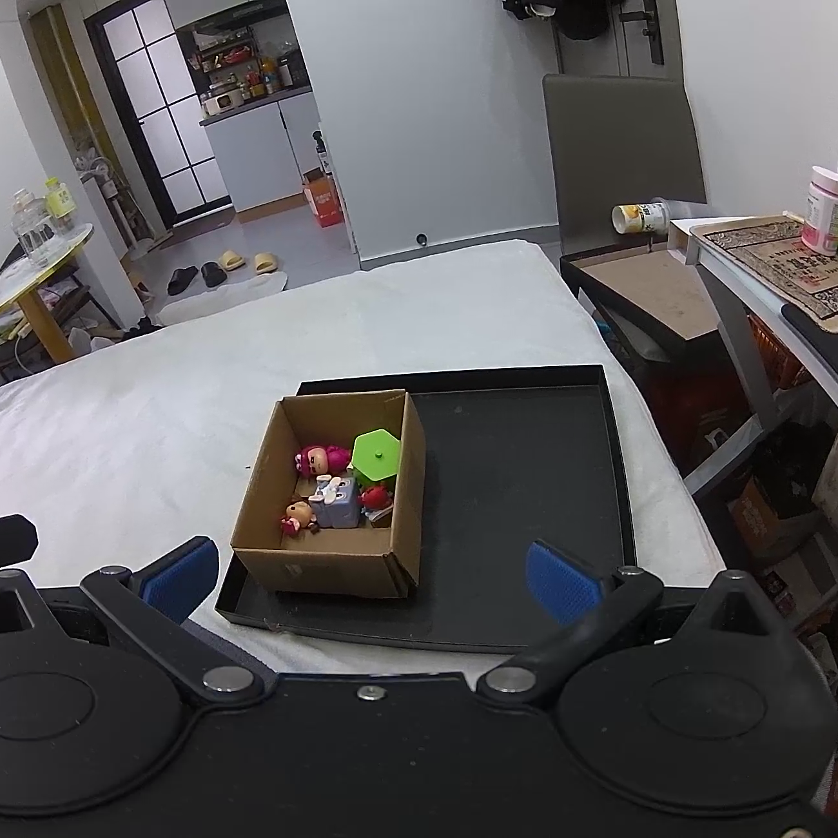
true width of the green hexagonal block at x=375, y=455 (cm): 5
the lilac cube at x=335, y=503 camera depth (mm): 506
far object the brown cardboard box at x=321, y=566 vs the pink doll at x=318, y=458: pink doll
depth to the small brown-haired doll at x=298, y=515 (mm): 523
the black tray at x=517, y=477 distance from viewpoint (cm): 53
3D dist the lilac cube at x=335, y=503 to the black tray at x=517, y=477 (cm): 21
